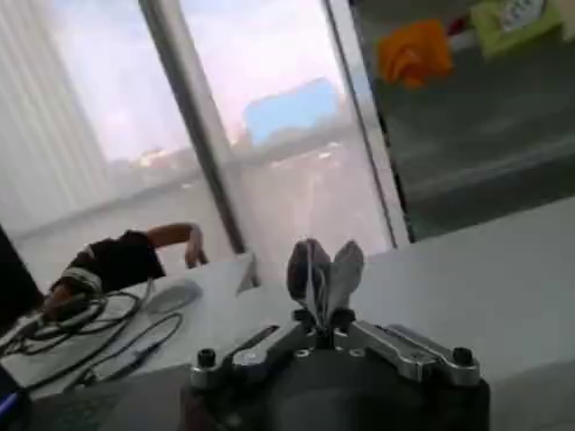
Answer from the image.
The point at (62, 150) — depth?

approximately 188.7 centimetres

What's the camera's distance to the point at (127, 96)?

approximately 177.9 centimetres

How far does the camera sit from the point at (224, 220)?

approximately 183.7 centimetres

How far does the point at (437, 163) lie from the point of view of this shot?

approximately 127.6 centimetres

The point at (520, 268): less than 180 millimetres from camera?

no

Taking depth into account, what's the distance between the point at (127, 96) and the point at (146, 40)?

approximately 26.3 centimetres

